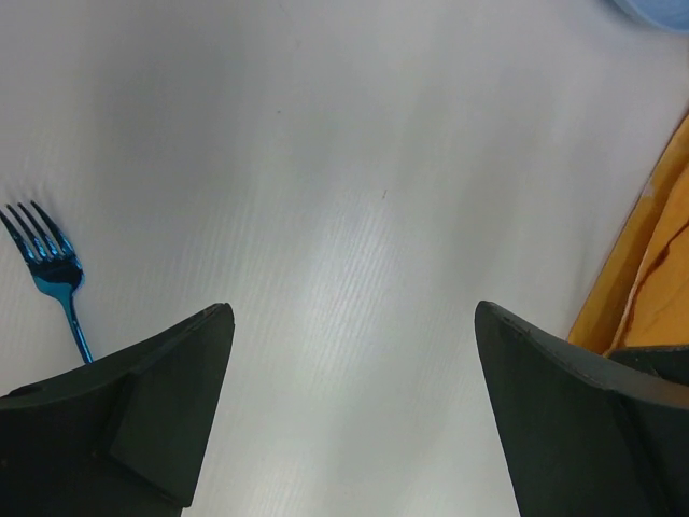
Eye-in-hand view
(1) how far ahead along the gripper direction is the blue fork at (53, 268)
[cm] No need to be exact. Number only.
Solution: 6
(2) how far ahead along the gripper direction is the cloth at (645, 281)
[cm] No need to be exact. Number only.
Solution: 15
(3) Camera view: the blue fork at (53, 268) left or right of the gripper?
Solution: left
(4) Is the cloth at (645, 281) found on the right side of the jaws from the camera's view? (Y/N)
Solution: Y
